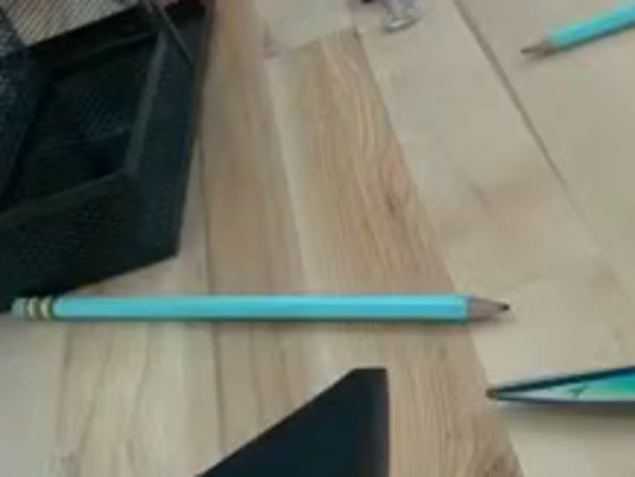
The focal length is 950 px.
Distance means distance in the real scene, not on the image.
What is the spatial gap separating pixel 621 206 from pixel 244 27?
0.255 m

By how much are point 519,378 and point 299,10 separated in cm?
27.4

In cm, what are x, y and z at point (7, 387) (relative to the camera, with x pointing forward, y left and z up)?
(33.6, 10.2, -5.0)

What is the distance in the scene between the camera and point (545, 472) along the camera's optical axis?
222 mm

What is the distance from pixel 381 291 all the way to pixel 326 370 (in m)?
0.032

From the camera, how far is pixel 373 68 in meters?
0.398

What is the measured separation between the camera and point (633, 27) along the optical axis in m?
0.345

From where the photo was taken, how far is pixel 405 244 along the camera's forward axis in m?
0.306

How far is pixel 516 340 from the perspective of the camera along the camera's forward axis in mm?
256

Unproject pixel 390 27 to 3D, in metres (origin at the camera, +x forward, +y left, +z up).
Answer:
(0.419, -0.034, 0.093)

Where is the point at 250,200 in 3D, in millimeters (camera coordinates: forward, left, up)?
(361, 23, 14)

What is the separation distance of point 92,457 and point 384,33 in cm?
22.0

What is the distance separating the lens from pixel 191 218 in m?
0.369

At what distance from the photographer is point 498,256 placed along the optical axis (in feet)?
0.932

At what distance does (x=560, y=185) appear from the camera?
0.295 meters

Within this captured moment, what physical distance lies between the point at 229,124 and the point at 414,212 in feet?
0.398

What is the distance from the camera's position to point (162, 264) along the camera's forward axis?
1.158ft

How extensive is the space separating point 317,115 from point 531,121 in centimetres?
9.6
